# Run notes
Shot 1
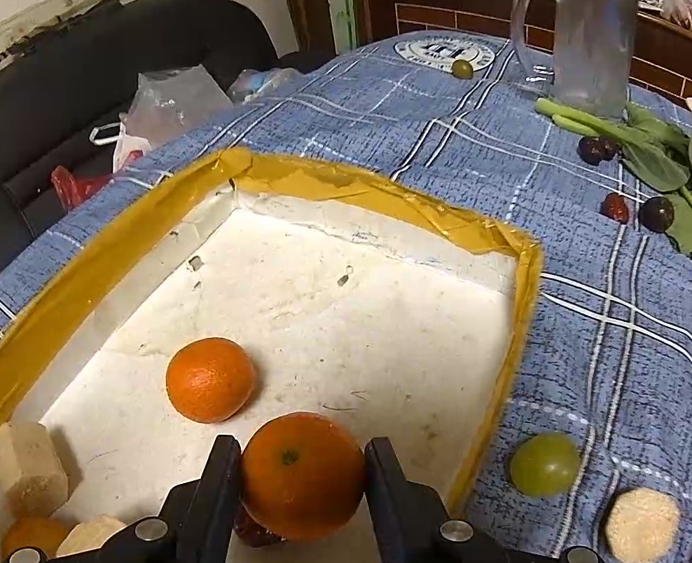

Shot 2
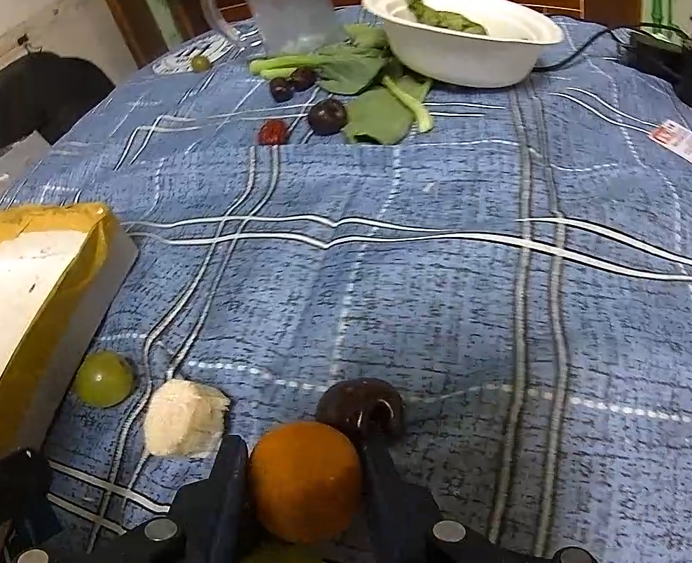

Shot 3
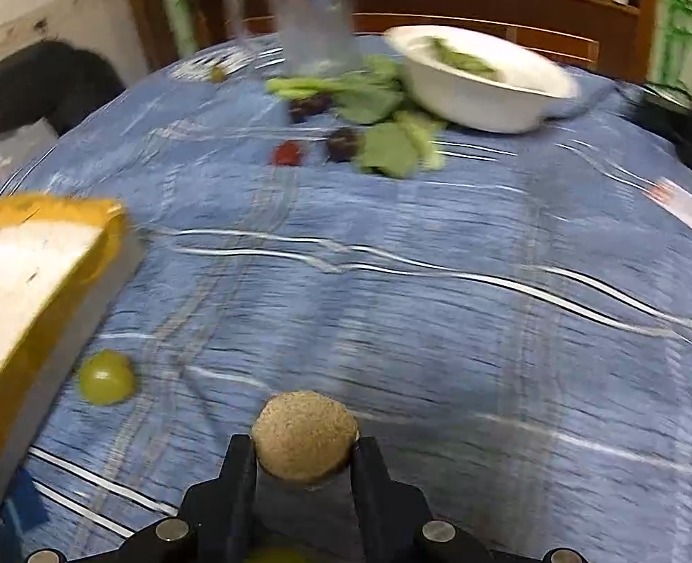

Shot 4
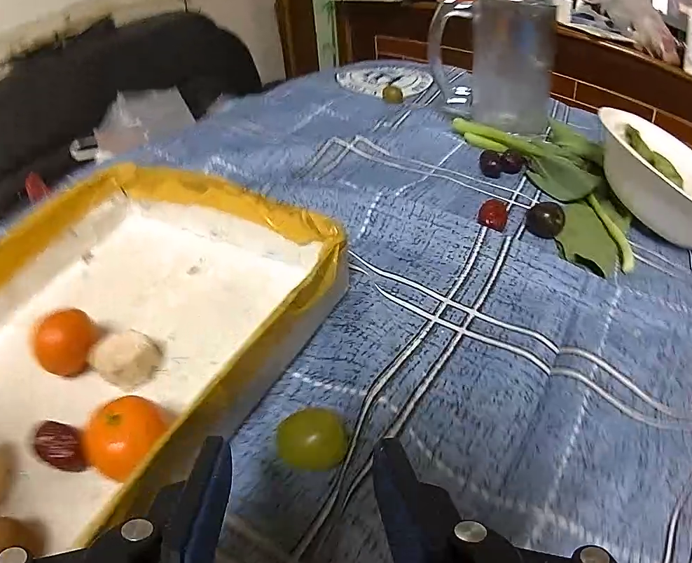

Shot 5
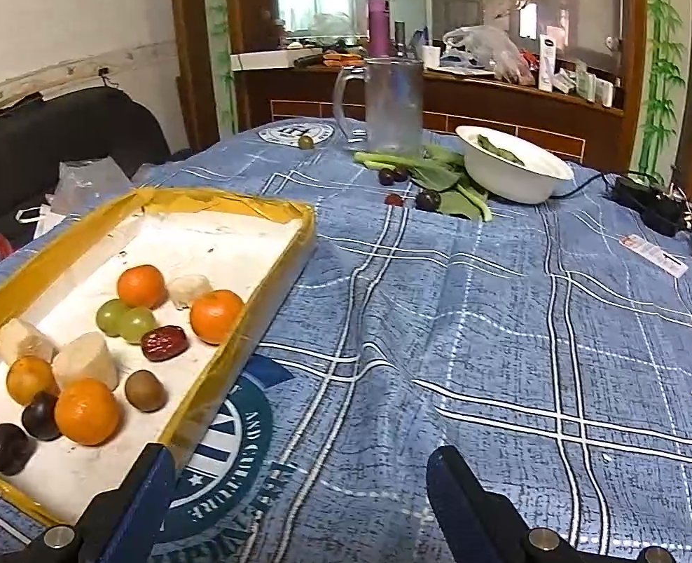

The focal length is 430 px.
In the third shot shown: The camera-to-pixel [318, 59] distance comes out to 0.379 m.
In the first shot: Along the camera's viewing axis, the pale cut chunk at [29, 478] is 0.119 m out.
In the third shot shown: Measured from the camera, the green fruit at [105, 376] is 0.153 m away.
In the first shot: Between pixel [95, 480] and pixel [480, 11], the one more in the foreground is pixel [95, 480].
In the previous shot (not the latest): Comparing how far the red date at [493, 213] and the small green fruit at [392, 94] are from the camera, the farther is the small green fruit.
